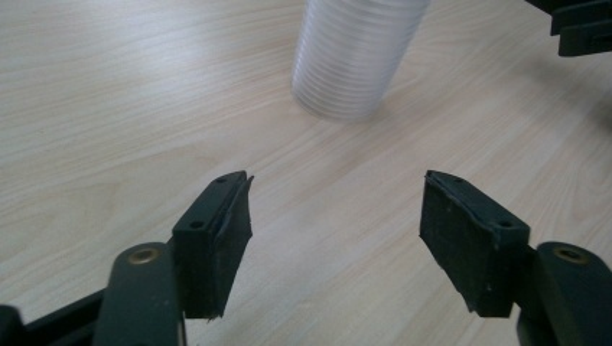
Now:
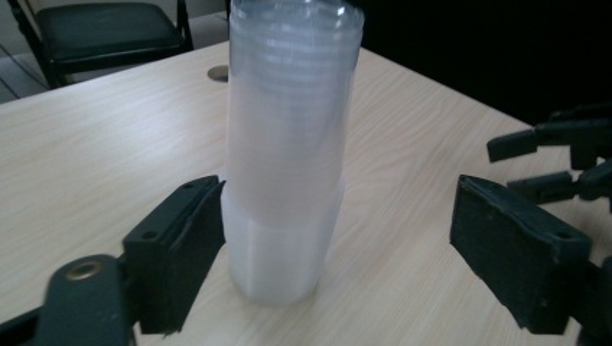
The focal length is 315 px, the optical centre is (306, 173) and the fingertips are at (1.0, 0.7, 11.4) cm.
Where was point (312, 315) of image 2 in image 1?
[369, 134]
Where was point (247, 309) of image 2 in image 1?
[306, 117]
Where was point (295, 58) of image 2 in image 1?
out of view
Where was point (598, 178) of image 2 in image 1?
out of view
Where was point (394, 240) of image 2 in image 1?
[451, 98]
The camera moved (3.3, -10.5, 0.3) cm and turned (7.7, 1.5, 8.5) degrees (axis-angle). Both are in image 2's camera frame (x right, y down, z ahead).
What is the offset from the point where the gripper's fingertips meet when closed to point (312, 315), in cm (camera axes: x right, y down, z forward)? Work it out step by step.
Match in image 1: (369, 134)
Lens distortion: small
Without the rotation = (369, 134) rotated by (-7.7, -1.5, -8.5) degrees = (357, 168)
Disparity in y = 168 - 315 = -147 px
Pixels from centre = 168 - 173 = -5 px
Depth = (focal length · move down - pixels from centre · move ahead) / disparity = (315 · (-10.5) - (-5) · 0.3) / (-147) = (-3307.5 - (-1.5)) / (-147) = -3306 / (-147) = 22.5 cm
Right of the camera = (x - centre x) · depth / focal length = (312 - 306) · 22.5 / 315 = 0.4 cm
Down from the camera = (y - centre y) · depth / focal length = (315 - 173) · 22.5 / 315 = 10.1 cm
From the fingertips = (right, down, depth) - fingertips = (0.4, 10.1, 22.5) - (1.0, 0.7, 11.4) = (-0.6, 9.4, 11.1) cm
Between the fingers? no
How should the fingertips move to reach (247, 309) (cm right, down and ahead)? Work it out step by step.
Match in image 1: (306, 117)
Lens distortion: small
Without the rotation = (306, 117) rotated by (-7.7, -1.5, -8.5) degrees = (293, 161)
Disparity in y = 161 - 309 = -148 px
Pixels from centre = 161 - 173 = -12 px
Depth = (focal length · move down - pixels from centre · move ahead) / disparity = (315 · (-10.5) - (-12) · 0.3) / (-148) = (-3307.5 - (-3.6)) / (-148) = -3303.9 / (-148) = 22.3 cm
Right of the camera = (x - centre x) · depth / focal length = (247 - 306) · 22.3 / 315 = -4.2 cm
Down from the camera = (y - centre y) · depth / focal length = (309 - 173) · 22.3 / 315 = 9.6 cm
From the fingertips = (right, down, depth) - fingertips = (-4.2, 9.6, 22.3) - (1.0, 0.7, 11.4) = (-5.2, 8.9, 10.9) cm
Between the fingers? no
